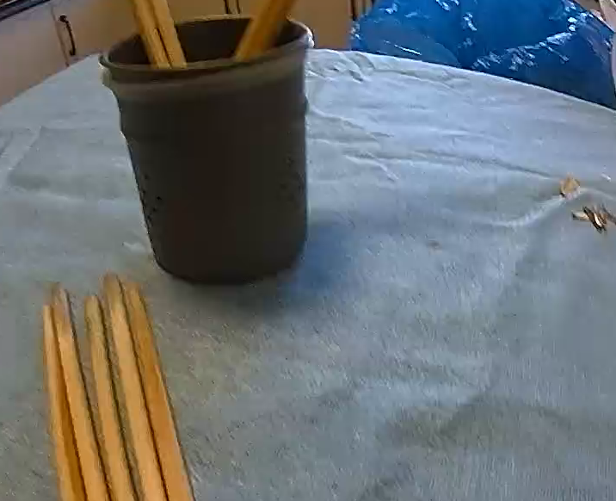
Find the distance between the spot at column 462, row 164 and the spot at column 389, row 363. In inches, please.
about 7.0 inches

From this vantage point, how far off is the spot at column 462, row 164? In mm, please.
about 324 millimeters

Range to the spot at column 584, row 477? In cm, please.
about 15.4 centimeters

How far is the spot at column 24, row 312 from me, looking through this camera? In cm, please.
about 21.7 centimeters

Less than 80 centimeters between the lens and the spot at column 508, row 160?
yes

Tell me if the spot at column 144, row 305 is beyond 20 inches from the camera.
no

